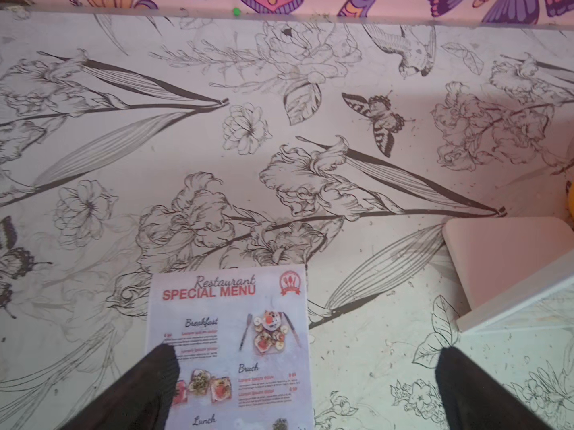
depth to the spot at [560, 7] ... 394 mm
the spot at [455, 367] depth (from camera) ... 81 mm
the spot at [18, 328] camera depth ... 246 mm
the spot at [52, 290] z-depth ... 256 mm
distance from camera to the spot at [83, 72] ... 334 mm
closest between the spot at [374, 289] and the spot at [468, 54] ... The spot at [374, 289]
3D dist the spot at [374, 289] to the spot at [468, 54] ... 353 mm
